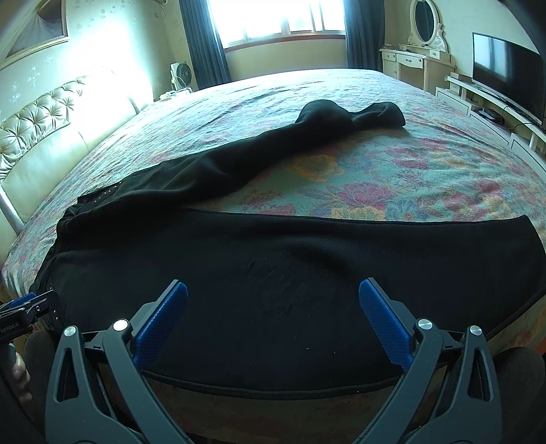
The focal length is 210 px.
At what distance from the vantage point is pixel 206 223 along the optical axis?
9.73 inches

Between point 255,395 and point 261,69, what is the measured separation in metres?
3.326

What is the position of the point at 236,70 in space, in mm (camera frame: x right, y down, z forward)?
(-557, -2219, 2503)

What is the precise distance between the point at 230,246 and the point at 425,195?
0.259 metres

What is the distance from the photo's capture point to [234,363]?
0.437 feet

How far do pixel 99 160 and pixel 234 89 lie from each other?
0.802 meters

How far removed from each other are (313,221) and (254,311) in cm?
11.1

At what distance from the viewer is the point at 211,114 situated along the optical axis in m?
0.653

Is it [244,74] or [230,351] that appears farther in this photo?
[244,74]

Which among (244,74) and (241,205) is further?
(244,74)

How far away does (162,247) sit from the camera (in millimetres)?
231

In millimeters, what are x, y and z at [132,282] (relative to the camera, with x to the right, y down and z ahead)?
(-168, 74, 200)

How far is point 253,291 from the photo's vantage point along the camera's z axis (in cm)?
18.0

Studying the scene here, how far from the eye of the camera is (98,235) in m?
0.269

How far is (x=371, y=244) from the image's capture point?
190 millimetres

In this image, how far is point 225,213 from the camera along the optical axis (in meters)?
0.255

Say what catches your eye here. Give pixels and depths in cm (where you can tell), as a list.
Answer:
- floral bed (392,177): 26.6 cm
- window (279,16)

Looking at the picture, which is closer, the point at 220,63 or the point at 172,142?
the point at 172,142
